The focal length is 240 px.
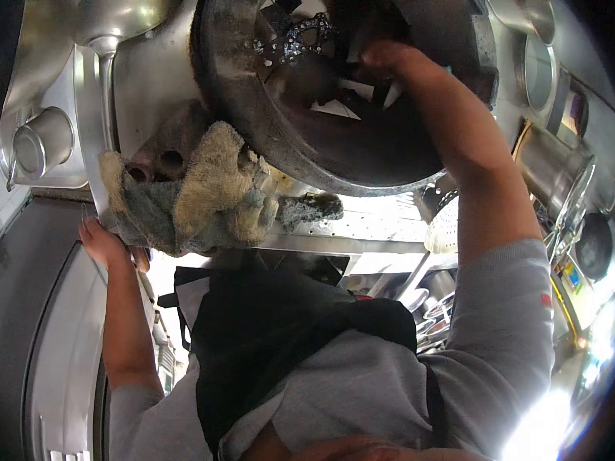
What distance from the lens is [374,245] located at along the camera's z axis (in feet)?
1.795

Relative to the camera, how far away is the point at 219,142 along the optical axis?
0.202 m

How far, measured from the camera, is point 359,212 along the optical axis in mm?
489

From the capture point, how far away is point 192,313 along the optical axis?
40.5cm

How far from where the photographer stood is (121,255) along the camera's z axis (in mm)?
317

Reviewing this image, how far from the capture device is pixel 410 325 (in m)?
0.196

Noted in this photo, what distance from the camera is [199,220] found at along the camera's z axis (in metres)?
0.213

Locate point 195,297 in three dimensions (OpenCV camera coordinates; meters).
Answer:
(-0.212, 0.134, 0.409)

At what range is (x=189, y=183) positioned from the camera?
19.0cm

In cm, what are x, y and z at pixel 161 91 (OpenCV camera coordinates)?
(-19.7, -19.5, 24.0)

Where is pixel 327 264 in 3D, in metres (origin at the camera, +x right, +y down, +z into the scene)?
(0.040, 0.069, 0.477)

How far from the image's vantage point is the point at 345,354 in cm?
19.4
